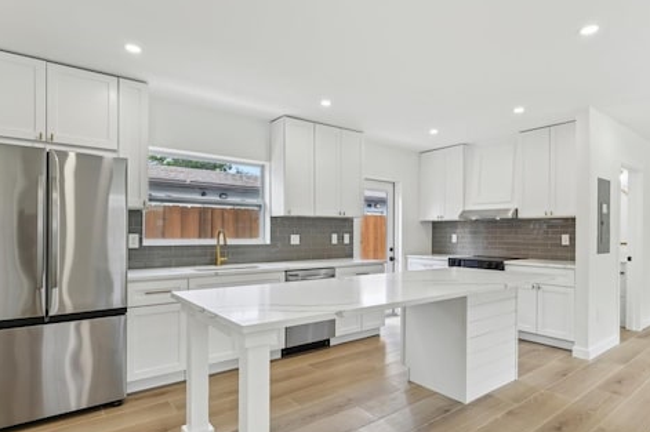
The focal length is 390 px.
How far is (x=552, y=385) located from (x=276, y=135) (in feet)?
11.3

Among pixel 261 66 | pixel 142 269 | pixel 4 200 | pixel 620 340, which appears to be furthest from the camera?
pixel 620 340

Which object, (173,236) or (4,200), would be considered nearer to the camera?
(4,200)

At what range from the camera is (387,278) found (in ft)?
9.32

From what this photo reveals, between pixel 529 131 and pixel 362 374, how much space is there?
3.30 m

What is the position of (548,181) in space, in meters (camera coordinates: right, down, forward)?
(2.51, -0.38, 4.23)

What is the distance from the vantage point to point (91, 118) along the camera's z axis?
300 cm

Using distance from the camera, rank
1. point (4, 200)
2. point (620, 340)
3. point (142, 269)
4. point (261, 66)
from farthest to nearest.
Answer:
point (620, 340)
point (142, 269)
point (261, 66)
point (4, 200)

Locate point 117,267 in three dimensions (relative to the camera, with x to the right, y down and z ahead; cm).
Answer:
(-143, 36, 277)

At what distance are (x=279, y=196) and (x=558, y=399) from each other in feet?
9.94

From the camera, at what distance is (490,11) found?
2.10m

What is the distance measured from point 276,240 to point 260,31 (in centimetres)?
238

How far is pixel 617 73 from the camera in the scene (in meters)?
2.82

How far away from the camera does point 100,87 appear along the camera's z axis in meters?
3.04

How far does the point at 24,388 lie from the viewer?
245cm

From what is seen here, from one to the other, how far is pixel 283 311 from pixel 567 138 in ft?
12.6

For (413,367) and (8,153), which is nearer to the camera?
(8,153)

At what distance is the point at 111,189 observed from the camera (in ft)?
9.09

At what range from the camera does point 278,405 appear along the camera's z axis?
2711mm

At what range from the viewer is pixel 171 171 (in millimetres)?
3797

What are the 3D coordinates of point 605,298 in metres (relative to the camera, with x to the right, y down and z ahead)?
(2.87, 0.85, 3.78)

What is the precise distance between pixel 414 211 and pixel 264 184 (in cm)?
247

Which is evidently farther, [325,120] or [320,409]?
[325,120]
